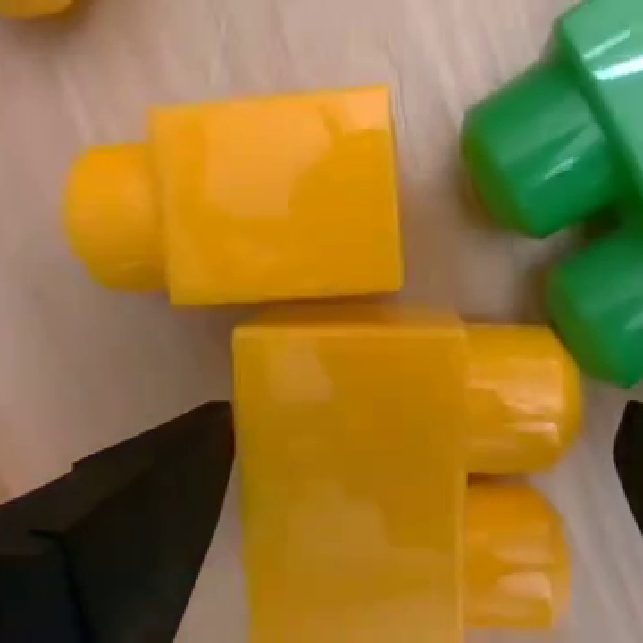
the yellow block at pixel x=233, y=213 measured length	6 centimetres
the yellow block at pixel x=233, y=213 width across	3 centimetres
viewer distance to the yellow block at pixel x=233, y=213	9 centimetres
